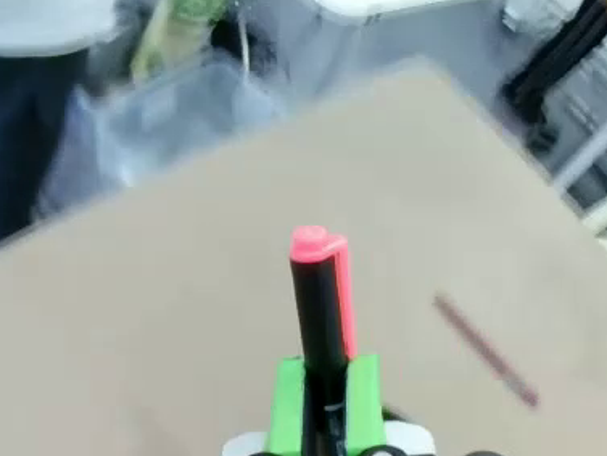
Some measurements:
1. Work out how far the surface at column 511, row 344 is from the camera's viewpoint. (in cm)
about 53.8 cm
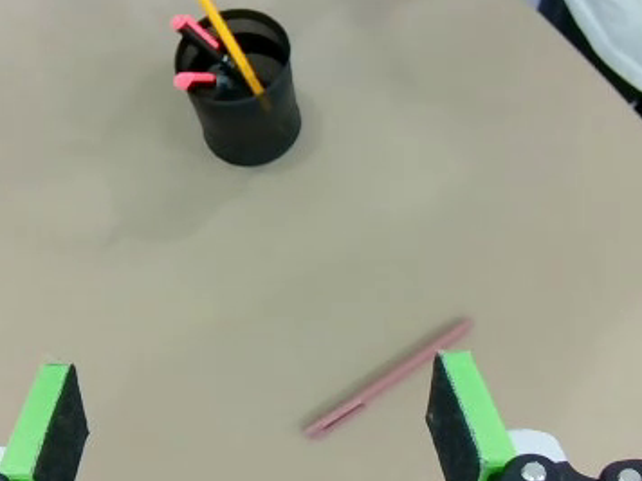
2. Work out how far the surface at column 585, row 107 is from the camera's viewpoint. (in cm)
about 52.1 cm
